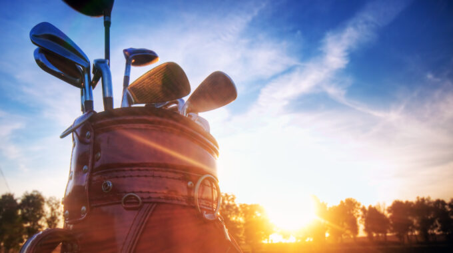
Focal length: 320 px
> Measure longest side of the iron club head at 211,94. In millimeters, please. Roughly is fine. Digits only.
91
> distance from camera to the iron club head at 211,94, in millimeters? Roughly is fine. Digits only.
486
